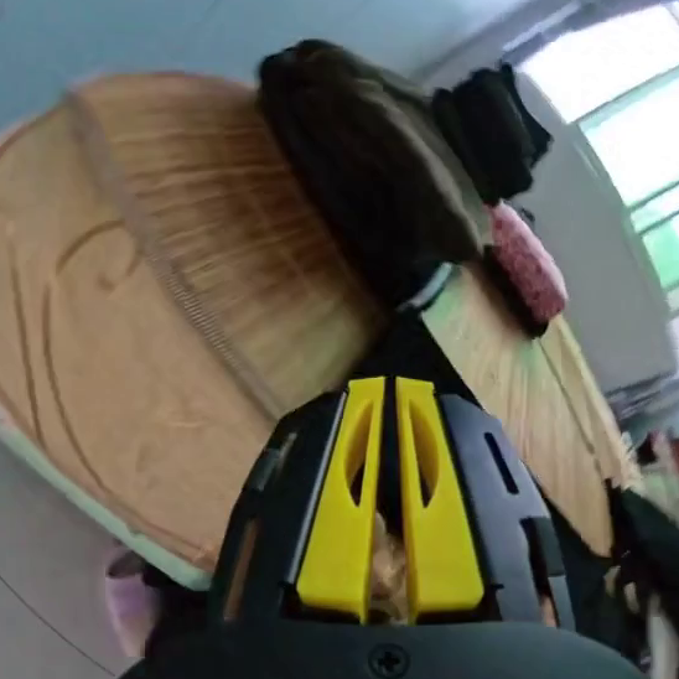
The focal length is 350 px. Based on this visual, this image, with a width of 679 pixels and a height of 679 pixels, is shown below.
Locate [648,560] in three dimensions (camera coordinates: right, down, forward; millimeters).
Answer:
(1030, 715, 710)

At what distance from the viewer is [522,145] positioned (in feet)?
2.219

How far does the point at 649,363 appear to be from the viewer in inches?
88.08

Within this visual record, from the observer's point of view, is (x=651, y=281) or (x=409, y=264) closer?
(x=409, y=264)

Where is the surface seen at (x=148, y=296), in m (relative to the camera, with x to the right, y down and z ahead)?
(-0.140, -0.034, 0.239)

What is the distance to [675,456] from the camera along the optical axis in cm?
172.2

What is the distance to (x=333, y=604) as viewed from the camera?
0.178ft

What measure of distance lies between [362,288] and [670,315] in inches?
123.36

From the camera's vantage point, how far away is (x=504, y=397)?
579 millimetres

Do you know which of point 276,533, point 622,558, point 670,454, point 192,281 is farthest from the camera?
point 670,454

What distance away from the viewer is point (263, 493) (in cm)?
7.8

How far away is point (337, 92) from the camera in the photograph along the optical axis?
335 millimetres

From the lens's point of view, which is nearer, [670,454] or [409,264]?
[409,264]

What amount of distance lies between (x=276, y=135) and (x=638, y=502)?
1.551m

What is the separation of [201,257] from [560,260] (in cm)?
275.8

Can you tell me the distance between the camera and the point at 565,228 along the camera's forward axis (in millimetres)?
2241

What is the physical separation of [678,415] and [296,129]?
3.560 meters

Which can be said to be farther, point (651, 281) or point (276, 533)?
point (651, 281)

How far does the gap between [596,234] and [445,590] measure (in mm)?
2964

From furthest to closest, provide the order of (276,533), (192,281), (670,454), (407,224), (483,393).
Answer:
1. (670,454)
2. (483,393)
3. (407,224)
4. (192,281)
5. (276,533)

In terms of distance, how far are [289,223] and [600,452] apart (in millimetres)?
1460

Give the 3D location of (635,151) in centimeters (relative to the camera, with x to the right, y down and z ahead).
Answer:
(215.4, -155.2, 186.7)

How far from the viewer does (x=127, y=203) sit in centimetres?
24.6
